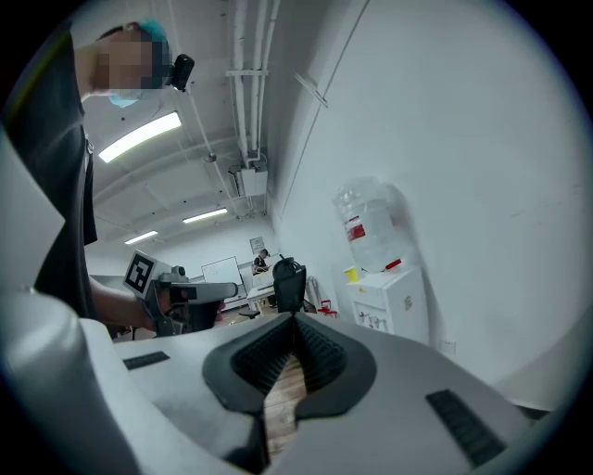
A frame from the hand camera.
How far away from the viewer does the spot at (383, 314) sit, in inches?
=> 21.3
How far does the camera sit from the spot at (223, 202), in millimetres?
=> 3653
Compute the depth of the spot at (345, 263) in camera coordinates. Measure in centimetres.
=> 124.8
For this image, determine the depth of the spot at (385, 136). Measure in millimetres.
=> 530
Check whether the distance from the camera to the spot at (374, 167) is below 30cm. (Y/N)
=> N.
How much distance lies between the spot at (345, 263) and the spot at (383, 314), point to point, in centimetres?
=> 72.2
